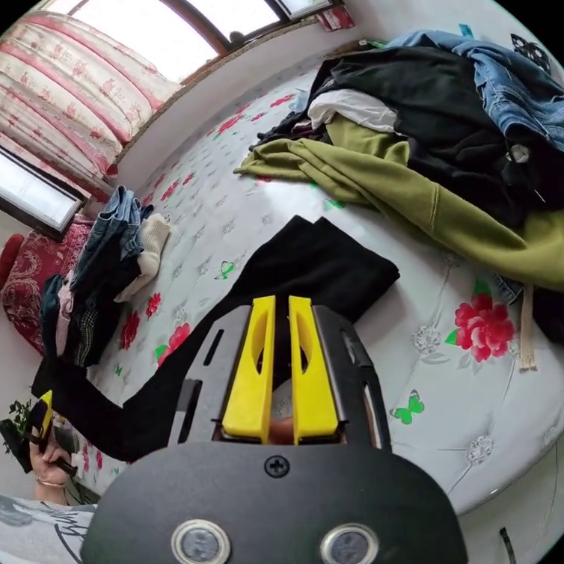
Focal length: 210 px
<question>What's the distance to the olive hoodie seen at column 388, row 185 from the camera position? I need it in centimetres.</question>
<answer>22.0 centimetres</answer>
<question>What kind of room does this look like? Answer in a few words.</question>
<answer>A bedroom</answer>
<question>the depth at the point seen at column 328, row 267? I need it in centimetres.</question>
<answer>26.2 centimetres</answer>
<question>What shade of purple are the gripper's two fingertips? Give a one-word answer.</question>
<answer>Yellow</answer>
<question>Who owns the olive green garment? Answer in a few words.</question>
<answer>Can't tell from the photo</answer>
